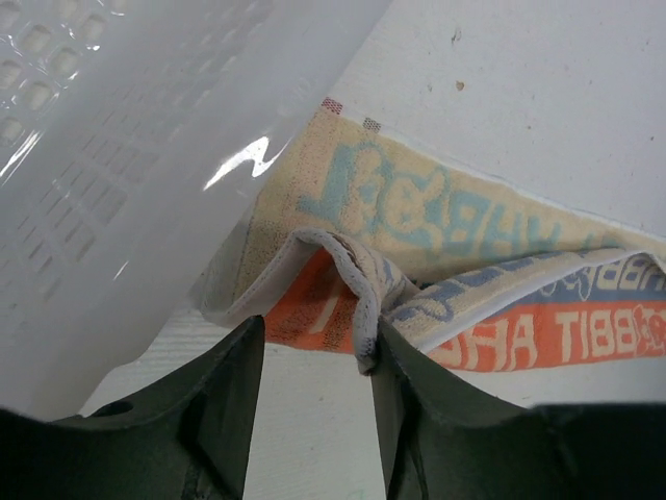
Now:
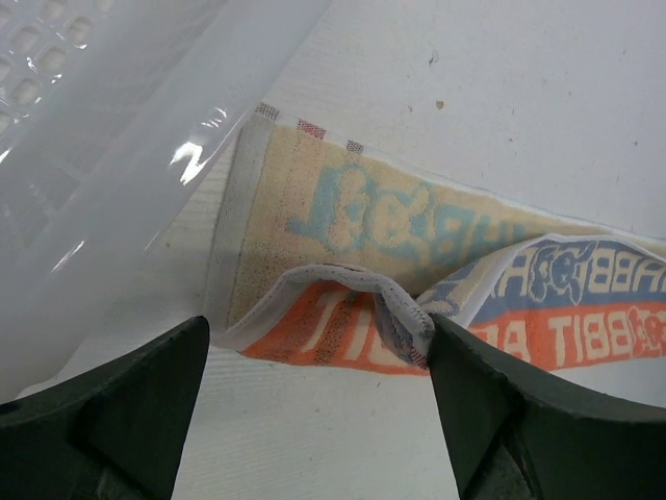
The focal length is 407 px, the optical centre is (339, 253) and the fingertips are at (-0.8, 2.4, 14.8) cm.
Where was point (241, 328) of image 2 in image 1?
[239, 308]
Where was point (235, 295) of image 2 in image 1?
[241, 275]
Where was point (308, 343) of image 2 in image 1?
[316, 323]
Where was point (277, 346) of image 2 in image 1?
[284, 325]
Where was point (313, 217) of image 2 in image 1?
[326, 196]
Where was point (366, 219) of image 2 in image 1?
[380, 201]
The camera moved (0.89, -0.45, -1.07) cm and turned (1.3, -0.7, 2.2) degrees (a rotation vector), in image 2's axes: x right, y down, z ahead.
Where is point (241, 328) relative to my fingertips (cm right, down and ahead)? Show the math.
In image 1: (239, 308)
Lens distortion: small
Without the rotation = (239, 308) rotated by (-1.3, 0.7, -2.2) degrees = (246, 321)
Shift in y = 321 − 328 = -7 px, too small to triangulate
Depth by eye ≈ 19.9 cm
Right of the camera = (x − centre x) × depth / focal length = (241 − 339) × 19.9 / 407 = -4.8 cm
Down from the camera = (y − centre y) × depth / focal length = (328 − 253) × 19.9 / 407 = 3.7 cm
Offset = (right, down, depth) − fingertips = (-4.8, 3.7, 19.9) − (-0.8, 2.4, 14.8) = (-4.0, 1.3, 5.1) cm
Between the fingers? no
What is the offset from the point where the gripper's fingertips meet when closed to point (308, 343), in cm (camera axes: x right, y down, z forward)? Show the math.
In image 1: (316, 323)
Lens distortion: small
Without the rotation = (316, 323) rotated by (-1.3, 0.7, -2.2) degrees = (324, 333)
Shift in x = 324 − 308 = 16 px
Pixels from centre = 324 − 339 = -15 px
Depth = (focal length × move right − pixels from centre × move ahead) / shift = (407 × 0.89 − (-15) × (-1.07)) / 16 = (362.23 − 16.05) / 16 = 346.18 / 16 = 21.6 cm
Right of the camera = (x − centre x) × depth / focal length = (308 − 339) × 21.6 / 407 = -1.6 cm
Down from the camera = (y − centre y) × depth / focal length = (343 − 253) × 21.6 / 407 = 4.8 cm
Offset = (right, down, depth) − fingertips = (-1.6, 4.8, 21.6) − (-0.8, 2.4, 14.8) = (-0.8, 2.4, 6.8) cm
Between the fingers? no
